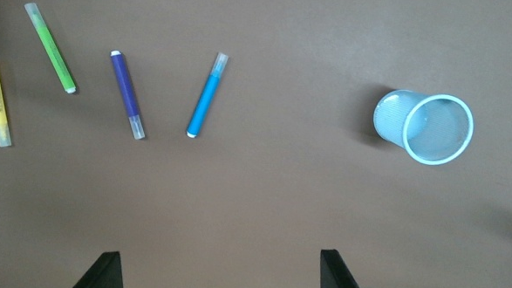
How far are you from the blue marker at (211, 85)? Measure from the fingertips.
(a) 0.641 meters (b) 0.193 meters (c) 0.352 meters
c
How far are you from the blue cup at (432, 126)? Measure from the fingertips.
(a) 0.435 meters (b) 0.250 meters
a
